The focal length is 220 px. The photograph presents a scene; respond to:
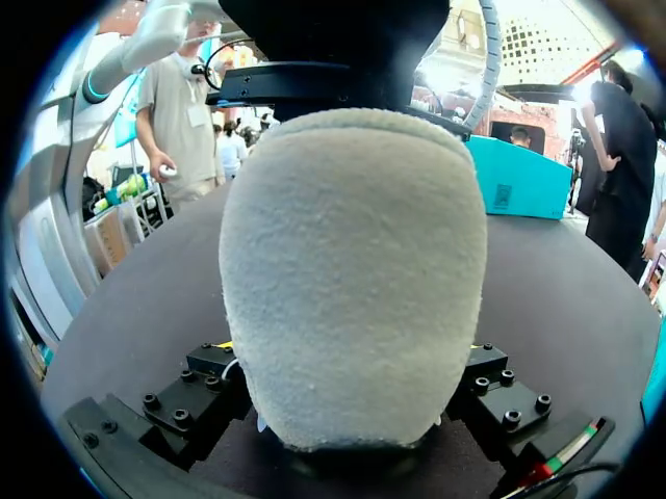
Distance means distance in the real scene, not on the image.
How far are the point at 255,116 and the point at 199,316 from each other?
5000mm

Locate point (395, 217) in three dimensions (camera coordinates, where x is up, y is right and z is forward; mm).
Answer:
(8, 10, 42)

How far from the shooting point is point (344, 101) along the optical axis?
0.078m

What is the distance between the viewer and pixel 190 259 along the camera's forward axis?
0.222 metres

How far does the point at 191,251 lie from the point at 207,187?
67.0cm

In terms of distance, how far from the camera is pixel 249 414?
0.288ft

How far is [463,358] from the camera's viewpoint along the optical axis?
0.165ft

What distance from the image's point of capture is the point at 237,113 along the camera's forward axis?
10.768 ft

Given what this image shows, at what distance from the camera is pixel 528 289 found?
16.7 centimetres

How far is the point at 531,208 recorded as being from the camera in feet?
1.105

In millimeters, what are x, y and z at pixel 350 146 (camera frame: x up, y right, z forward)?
(23, 0, 41)

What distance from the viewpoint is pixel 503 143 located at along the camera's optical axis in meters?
0.270

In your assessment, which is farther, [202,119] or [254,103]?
[202,119]

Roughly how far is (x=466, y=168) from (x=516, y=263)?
23.9 centimetres

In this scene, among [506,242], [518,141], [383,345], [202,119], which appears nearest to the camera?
[383,345]

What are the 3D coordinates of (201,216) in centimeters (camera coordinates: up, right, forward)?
(7.6, -28.4, 35.2)

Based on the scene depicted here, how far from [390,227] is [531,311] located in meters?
0.194

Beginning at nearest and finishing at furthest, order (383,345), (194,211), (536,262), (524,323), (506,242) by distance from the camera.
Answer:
1. (383,345)
2. (524,323)
3. (536,262)
4. (506,242)
5. (194,211)

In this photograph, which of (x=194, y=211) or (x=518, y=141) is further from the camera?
(x=518, y=141)

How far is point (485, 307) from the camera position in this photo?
155 millimetres

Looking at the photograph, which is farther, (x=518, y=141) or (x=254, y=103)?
(x=518, y=141)

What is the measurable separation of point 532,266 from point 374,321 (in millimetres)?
271
